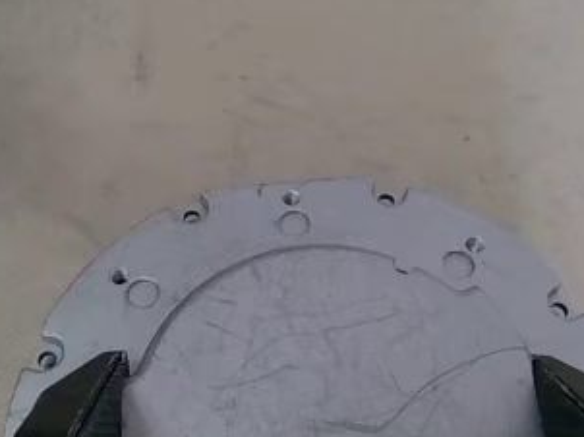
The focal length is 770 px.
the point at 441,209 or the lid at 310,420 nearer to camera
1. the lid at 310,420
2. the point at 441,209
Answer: 1
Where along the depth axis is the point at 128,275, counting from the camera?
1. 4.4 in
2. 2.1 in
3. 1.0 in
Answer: 1
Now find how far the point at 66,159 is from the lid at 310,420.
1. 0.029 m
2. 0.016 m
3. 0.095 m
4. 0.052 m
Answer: 3
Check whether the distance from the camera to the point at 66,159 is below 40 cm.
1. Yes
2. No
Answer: 1
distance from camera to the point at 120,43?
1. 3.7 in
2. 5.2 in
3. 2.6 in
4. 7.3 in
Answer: 4
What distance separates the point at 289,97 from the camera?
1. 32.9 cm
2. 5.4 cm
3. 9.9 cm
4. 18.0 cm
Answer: 4
